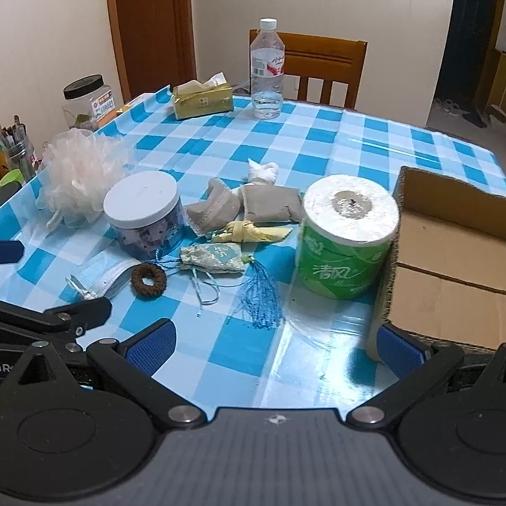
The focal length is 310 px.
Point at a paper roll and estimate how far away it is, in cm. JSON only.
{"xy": [351, 216], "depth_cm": 27.8}
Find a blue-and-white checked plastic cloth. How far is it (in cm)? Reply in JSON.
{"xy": [309, 362], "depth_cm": 28.4}
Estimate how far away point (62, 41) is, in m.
0.857
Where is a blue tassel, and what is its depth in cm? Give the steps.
Location: (258, 297)
Edge pixels: (240, 296), (277, 288)
Size in pixels = sqrt((277 - 240)**2 + (296 - 288)**2) = 38 px
Actual size ~ 4.1 cm
Depth = focal length * actual size / size in pixels = 310 * 4.1 / 38 = 33.4 cm
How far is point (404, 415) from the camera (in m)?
0.061
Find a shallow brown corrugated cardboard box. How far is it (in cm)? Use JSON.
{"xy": [472, 275], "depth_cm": 33.8}
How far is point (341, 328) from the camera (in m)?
0.308
